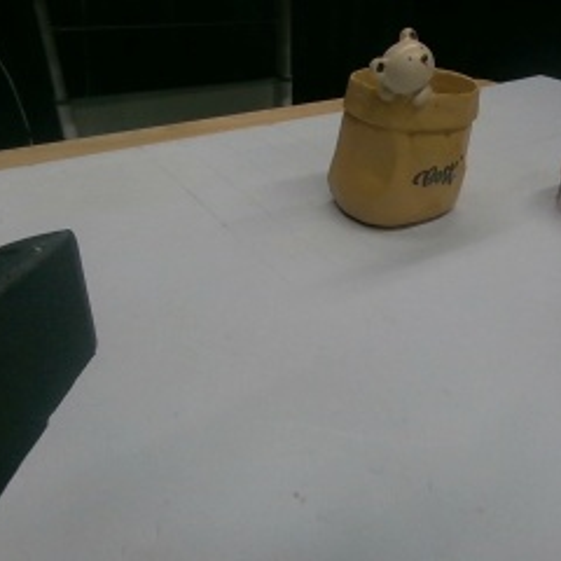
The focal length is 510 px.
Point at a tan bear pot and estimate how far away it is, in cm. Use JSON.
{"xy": [403, 146], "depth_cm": 27.6}
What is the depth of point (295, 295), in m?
0.25
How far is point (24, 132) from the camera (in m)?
1.47
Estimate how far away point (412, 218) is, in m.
0.30
